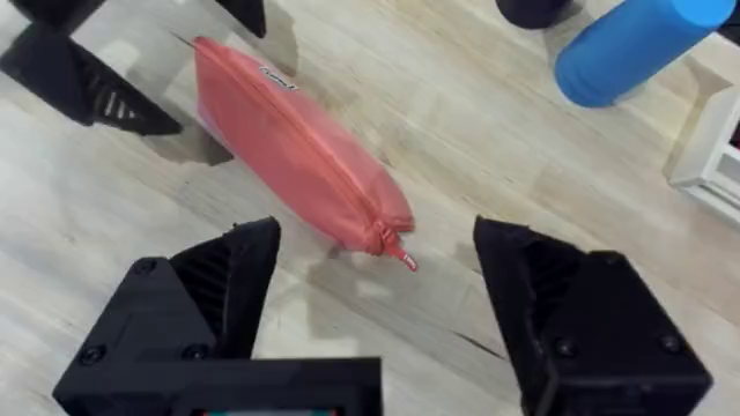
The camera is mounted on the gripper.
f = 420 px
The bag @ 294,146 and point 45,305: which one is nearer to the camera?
bag @ 294,146

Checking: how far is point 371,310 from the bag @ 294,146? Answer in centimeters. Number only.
17.2

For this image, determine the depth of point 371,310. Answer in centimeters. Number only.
39.7

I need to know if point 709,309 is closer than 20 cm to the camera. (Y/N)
N

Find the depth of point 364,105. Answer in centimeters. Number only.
41.8

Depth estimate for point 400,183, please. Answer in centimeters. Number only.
41.2

